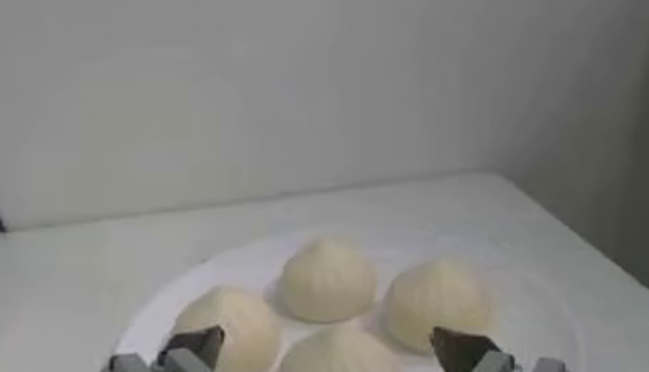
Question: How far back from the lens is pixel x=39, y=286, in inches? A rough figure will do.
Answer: The depth is 21 inches.

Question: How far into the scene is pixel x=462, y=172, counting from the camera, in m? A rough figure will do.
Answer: It's roughly 0.74 meters from the lens.

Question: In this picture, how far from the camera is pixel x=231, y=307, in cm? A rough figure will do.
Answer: Maybe 38 centimeters.

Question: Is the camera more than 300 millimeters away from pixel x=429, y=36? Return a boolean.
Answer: True

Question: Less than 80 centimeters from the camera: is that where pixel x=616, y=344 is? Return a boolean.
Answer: True

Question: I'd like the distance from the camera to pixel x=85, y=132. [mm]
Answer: 654 millimeters, roughly.

